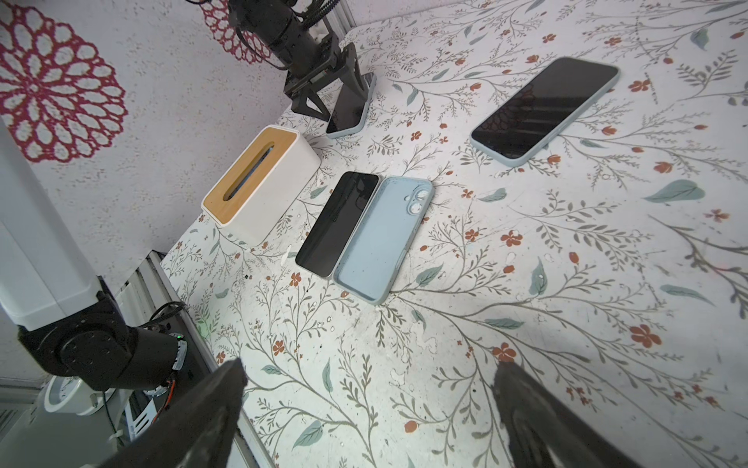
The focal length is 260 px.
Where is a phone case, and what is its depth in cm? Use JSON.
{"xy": [364, 272], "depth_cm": 30.1}
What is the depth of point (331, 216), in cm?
36.1
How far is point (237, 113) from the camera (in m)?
0.627
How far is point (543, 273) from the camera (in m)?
0.222
